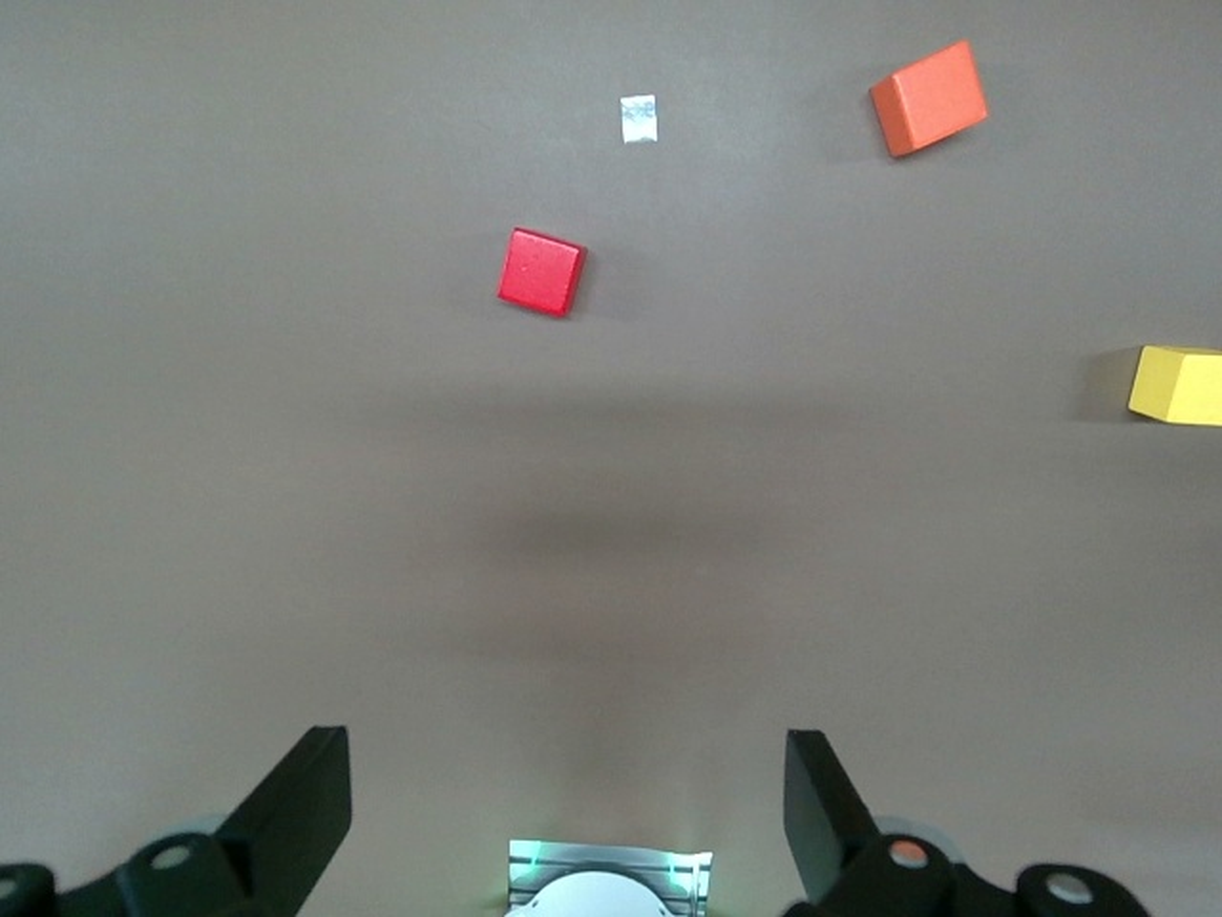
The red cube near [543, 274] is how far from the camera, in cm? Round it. Close to 52 cm.
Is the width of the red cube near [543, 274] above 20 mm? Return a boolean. true
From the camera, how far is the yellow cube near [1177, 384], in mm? About 514 mm.
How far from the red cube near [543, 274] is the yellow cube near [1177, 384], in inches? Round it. Around 18 in, point to point.
